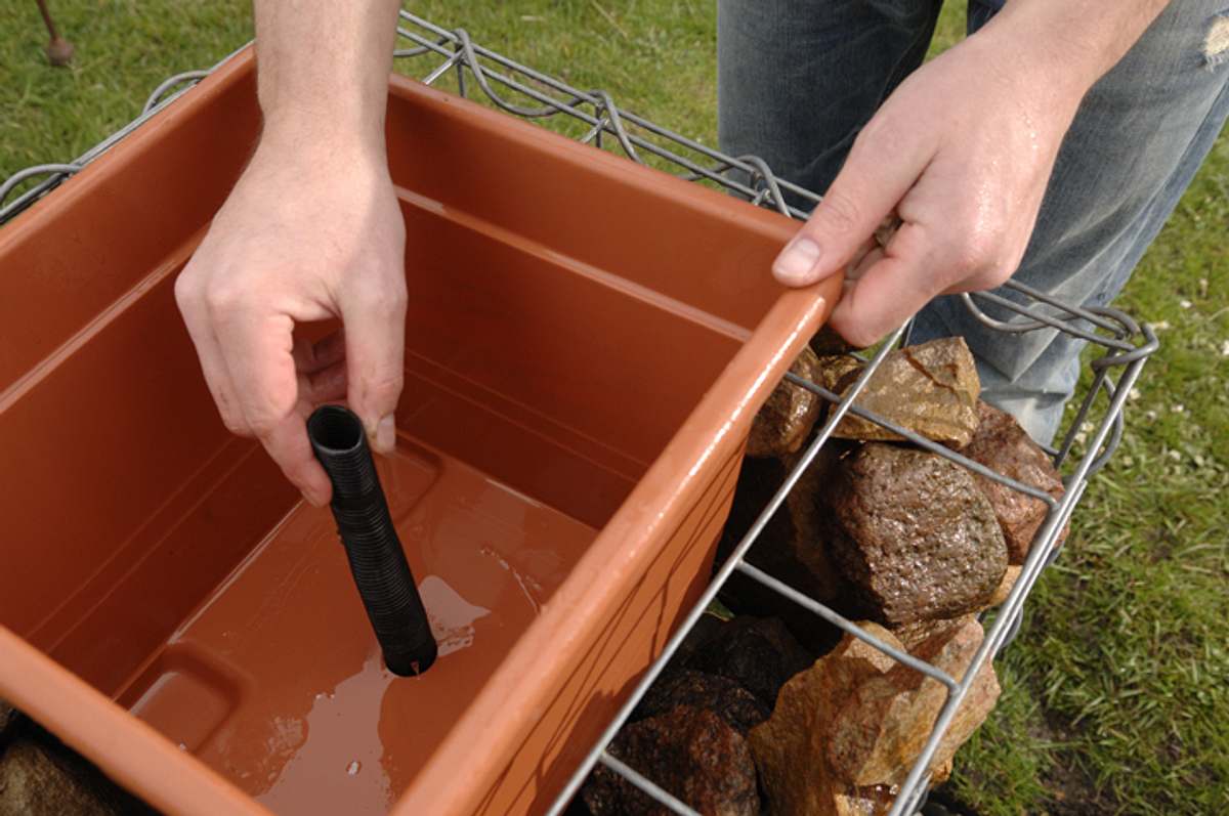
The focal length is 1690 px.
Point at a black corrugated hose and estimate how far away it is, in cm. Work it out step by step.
Position in the image: (371, 541)
Edge pixels: (325, 405), (416, 674)
Apparent size = √((416 − 325)² + (674 − 405)²) = 284 px
Physical size ≈ 14.2 cm
Distance = focal length × physical size / apparent size = 1690 × 14.2 / 284 = 84.5 cm
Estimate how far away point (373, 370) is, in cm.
83.9
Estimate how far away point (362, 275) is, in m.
0.83
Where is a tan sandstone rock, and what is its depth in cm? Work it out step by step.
Position in the image: (915, 393)
Edge pixels: (821, 379), (979, 390)
Apparent size = √((979 − 821)² + (390 − 379)²) = 158 px
Physical size ≈ 8.7 cm
Distance = focal length × physical size / apparent size = 1690 × 8.7 / 158 = 93.1 cm
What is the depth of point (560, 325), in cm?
96.1
